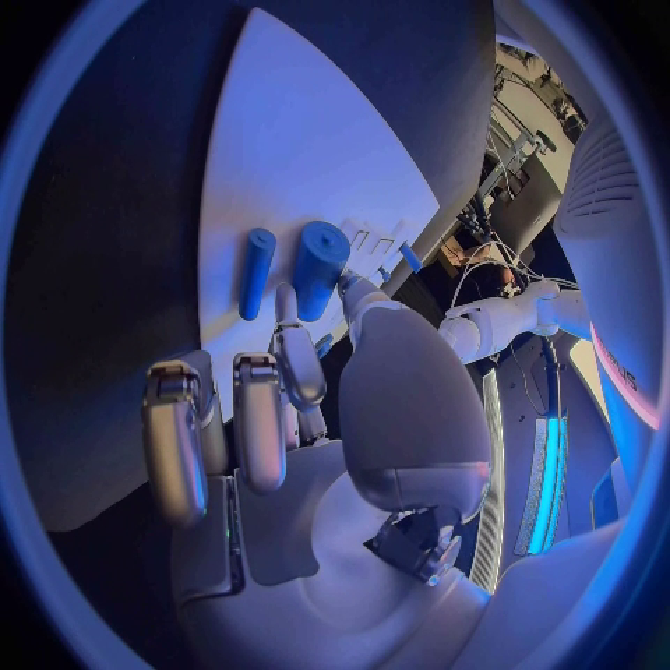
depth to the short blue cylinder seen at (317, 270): 11 cm
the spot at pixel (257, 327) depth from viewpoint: 16 cm
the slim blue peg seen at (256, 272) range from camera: 9 cm
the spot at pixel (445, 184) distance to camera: 24 cm
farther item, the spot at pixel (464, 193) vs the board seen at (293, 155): the spot at pixel (464, 193)
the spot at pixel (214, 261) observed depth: 8 cm
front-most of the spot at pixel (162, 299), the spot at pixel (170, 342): the spot at pixel (162, 299)
